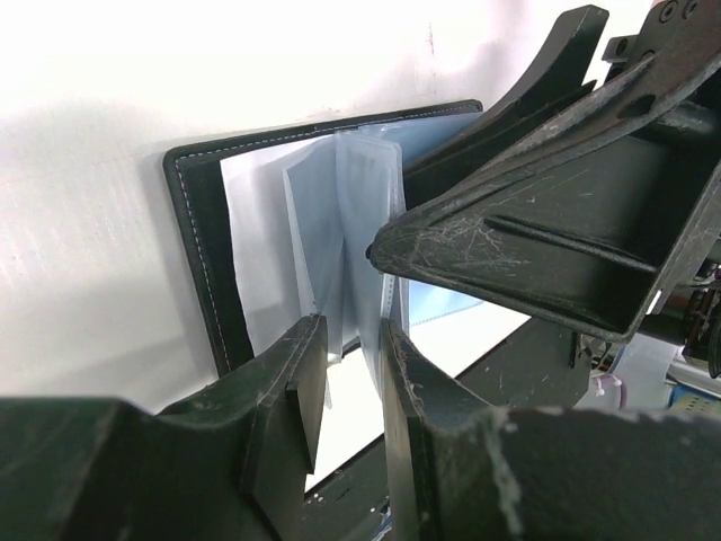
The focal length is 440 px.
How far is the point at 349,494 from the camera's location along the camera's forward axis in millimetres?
240

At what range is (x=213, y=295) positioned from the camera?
155mm

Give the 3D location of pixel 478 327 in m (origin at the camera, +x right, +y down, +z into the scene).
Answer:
(0.072, 0.033, 0.281)

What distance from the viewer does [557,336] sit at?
0.362m

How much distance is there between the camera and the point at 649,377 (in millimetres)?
602

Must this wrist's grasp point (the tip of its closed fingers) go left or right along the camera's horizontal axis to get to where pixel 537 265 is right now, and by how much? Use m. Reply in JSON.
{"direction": "right", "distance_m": 0.058}

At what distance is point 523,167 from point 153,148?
0.109m

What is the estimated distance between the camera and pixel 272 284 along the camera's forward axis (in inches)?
6.57

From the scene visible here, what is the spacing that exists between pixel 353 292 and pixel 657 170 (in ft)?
0.374

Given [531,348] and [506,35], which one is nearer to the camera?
[506,35]

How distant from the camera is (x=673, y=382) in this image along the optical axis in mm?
681

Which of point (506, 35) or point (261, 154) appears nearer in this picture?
point (261, 154)

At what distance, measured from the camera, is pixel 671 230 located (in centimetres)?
12.4

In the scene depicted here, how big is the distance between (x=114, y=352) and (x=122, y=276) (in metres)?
0.025

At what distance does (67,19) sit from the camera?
0.112m

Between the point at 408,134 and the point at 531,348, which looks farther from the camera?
the point at 531,348

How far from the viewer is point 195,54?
133 mm

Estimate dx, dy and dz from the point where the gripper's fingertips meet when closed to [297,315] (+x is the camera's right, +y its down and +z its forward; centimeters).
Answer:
(-2.3, 0.0, 2.9)

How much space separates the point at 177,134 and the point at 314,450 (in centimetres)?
10.3

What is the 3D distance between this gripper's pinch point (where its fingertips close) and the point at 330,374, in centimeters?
6.5

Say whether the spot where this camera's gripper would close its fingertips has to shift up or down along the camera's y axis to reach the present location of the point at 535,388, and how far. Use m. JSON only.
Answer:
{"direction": "down", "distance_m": 0.076}

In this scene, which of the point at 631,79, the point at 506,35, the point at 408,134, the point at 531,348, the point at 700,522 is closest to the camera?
the point at 700,522

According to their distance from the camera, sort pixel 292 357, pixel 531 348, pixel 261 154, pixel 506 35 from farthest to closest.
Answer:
pixel 531 348 → pixel 506 35 → pixel 261 154 → pixel 292 357

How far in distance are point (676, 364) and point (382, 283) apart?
707 mm

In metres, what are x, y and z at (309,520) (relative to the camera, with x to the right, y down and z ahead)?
(-0.029, 0.125, 0.224)

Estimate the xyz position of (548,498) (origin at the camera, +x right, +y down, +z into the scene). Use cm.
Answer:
(1.2, 1.5, 2.9)
